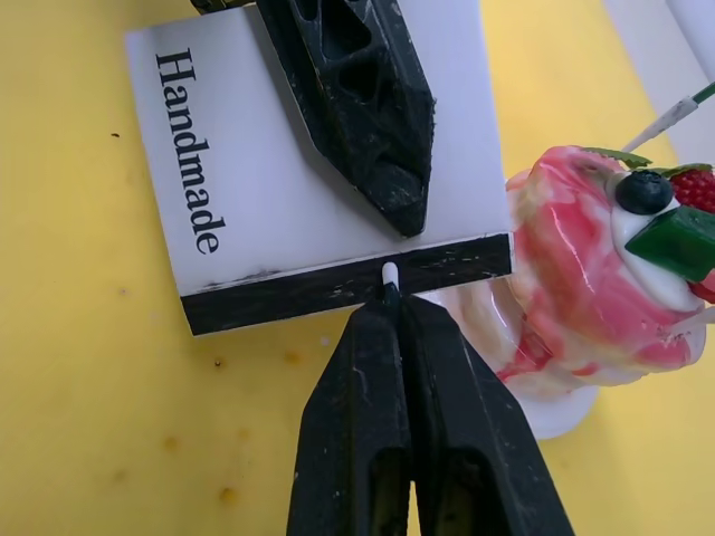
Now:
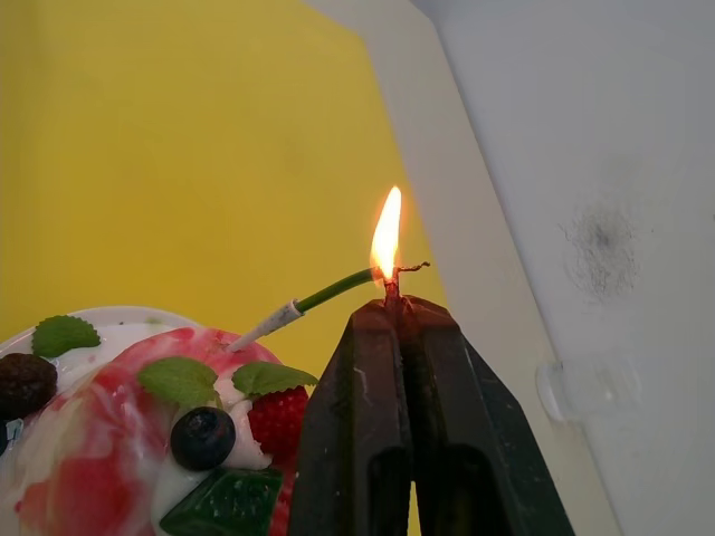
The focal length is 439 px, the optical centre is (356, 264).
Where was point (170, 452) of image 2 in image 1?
[617, 205]
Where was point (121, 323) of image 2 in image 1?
hidden
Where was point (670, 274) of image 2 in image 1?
out of view
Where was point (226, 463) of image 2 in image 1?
[666, 210]
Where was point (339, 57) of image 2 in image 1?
out of view
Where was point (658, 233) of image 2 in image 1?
out of view
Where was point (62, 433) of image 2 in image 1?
[520, 200]
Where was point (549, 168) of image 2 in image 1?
out of view
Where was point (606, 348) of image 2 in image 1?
out of view
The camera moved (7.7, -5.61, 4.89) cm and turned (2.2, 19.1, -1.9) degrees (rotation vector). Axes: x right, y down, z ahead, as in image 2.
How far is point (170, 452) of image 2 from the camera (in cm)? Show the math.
Same point in image 1: (617, 205)
Lens distortion: small
With the camera's turn undone = (617, 205) rotated by (-2.2, -19.1, 1.9) degrees = (447, 234)
Shift in x = 447 − 170 = 277 px
Pixels from centre = 447 − 356 = 91 px
Depth = (focal length × move right − pixels from centre × move ahead) ÷ shift = (439 × 7.7 − 91 × 4.89) ÷ 277 = (3380.3 − 444.99) ÷ 277 = 2935.31 ÷ 277 = 10.6 cm
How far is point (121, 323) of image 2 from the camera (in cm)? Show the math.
Same point in image 1: hidden, so can't triangulate
Depth by eye ≈ 16.3 cm
